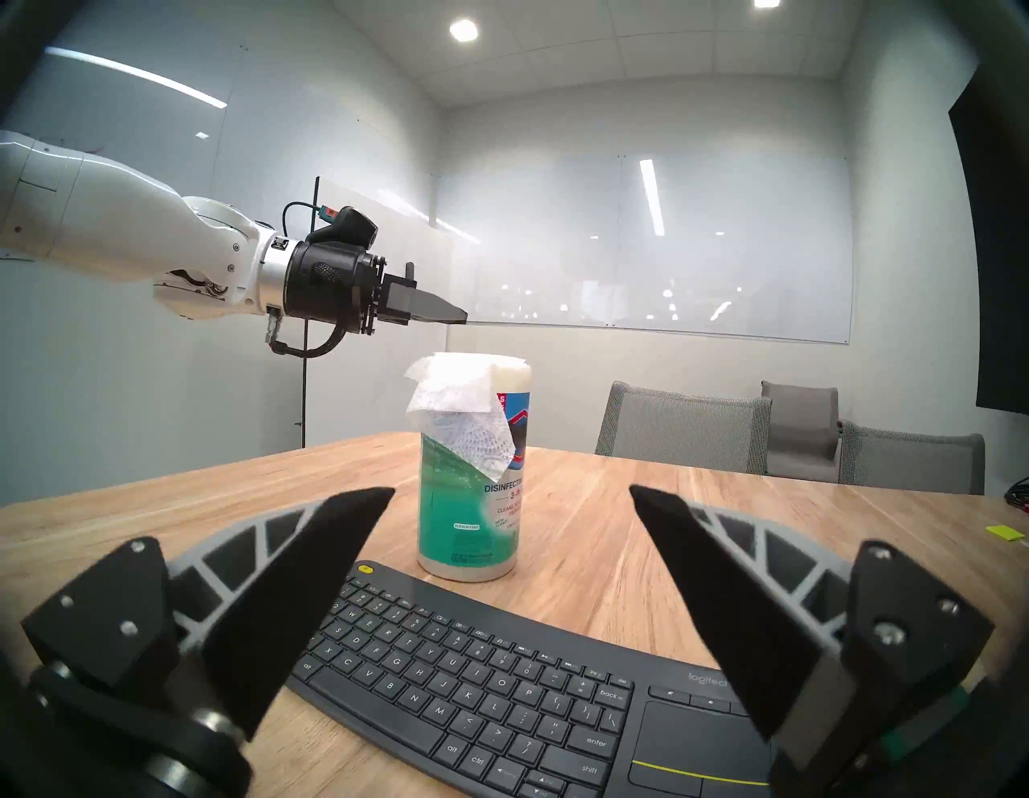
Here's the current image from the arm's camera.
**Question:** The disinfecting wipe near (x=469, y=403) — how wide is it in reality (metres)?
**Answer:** Roughly 0.099m.

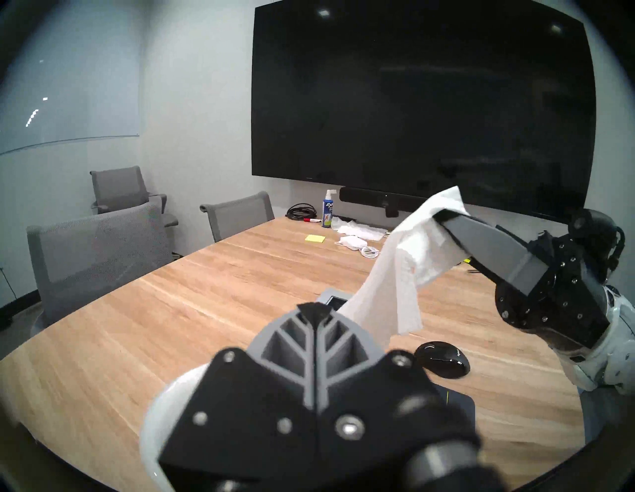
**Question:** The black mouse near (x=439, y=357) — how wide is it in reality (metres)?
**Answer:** Roughly 0.062m.

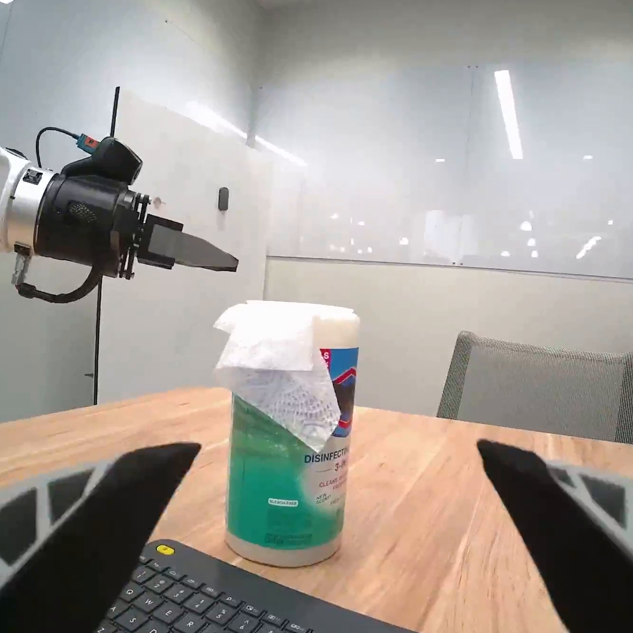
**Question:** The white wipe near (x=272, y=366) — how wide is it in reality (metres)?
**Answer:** Roughly 0.075m.

